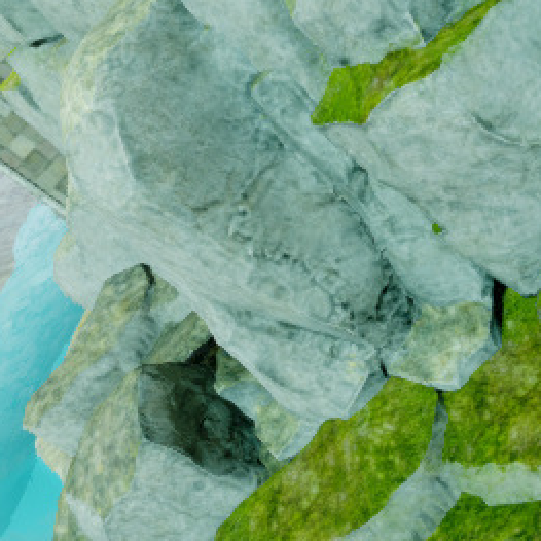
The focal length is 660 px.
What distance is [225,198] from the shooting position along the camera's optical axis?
7124mm

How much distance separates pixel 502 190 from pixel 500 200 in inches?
6.5

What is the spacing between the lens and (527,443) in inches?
263

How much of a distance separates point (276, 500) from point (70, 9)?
7818mm

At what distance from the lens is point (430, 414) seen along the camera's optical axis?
7553 mm

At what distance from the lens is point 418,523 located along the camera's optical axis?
7536 millimetres

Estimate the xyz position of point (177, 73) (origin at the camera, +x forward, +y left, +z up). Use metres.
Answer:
(6.92, 0.89, 2.05)

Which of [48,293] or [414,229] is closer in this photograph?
[414,229]

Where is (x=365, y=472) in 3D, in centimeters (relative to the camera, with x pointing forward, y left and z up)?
(773, -114, -225)

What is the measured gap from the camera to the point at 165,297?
1241 cm

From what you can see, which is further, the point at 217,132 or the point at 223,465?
the point at 223,465

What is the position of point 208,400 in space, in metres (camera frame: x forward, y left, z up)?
(9.70, 0.72, -1.71)

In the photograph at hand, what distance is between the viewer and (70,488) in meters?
9.76

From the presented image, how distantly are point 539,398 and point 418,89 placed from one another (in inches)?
144

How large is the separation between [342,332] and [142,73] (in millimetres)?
3551

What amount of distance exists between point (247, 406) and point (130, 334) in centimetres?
333

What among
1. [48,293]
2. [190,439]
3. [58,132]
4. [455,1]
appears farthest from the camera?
[48,293]

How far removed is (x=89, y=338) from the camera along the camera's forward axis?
12.8 metres

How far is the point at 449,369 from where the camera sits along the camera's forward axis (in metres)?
7.66

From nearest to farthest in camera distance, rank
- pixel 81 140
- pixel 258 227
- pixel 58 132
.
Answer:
pixel 81 140 < pixel 258 227 < pixel 58 132

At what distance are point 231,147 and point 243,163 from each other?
0.22 m

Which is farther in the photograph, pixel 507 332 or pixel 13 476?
pixel 13 476

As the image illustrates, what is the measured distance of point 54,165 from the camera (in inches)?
631
